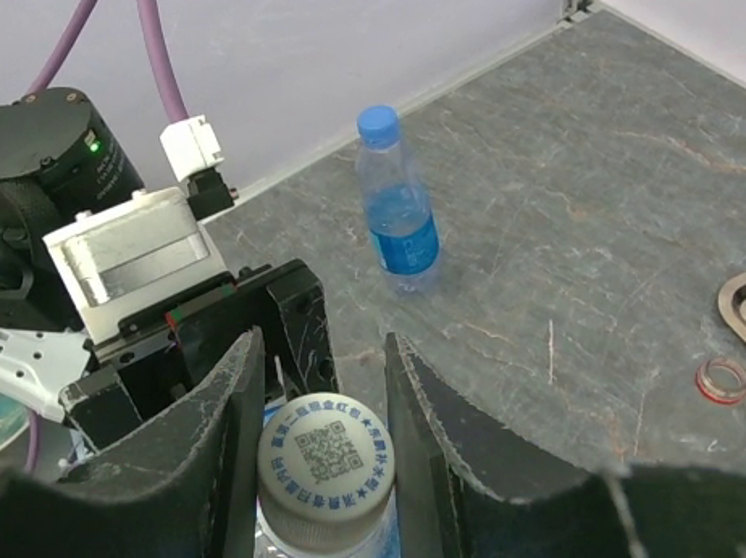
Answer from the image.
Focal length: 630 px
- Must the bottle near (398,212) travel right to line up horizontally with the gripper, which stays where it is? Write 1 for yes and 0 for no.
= 0
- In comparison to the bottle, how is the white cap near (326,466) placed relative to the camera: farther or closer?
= closer
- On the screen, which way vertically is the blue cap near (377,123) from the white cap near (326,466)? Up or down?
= up
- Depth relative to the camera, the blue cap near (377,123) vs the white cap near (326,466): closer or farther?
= farther
